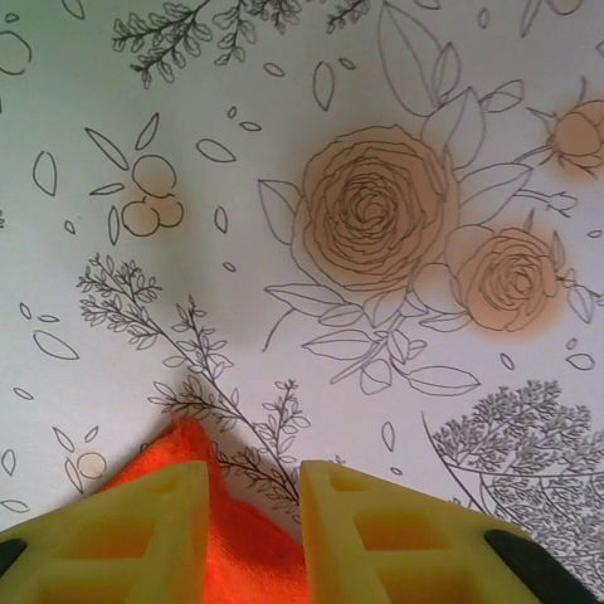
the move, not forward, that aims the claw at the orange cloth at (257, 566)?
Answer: right 0.1 cm; down 4.7 cm
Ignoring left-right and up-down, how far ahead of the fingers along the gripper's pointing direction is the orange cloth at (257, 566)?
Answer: 1.6 cm
